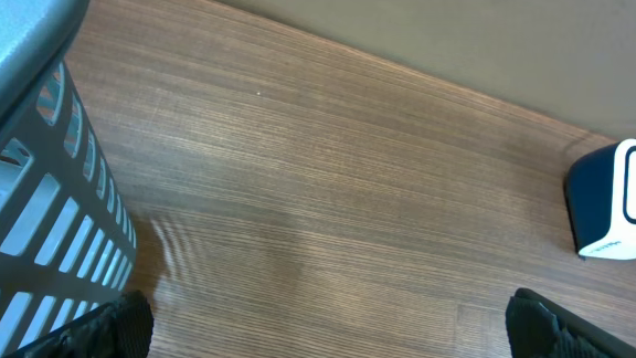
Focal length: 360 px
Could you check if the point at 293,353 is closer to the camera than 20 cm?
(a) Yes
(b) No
b
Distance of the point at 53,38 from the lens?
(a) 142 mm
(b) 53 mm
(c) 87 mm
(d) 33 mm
c
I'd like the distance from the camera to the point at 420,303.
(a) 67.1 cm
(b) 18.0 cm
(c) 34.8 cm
c
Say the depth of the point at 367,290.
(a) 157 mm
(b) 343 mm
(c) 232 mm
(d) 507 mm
b
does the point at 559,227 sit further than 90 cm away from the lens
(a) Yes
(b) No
b
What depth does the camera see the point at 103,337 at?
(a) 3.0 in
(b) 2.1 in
a
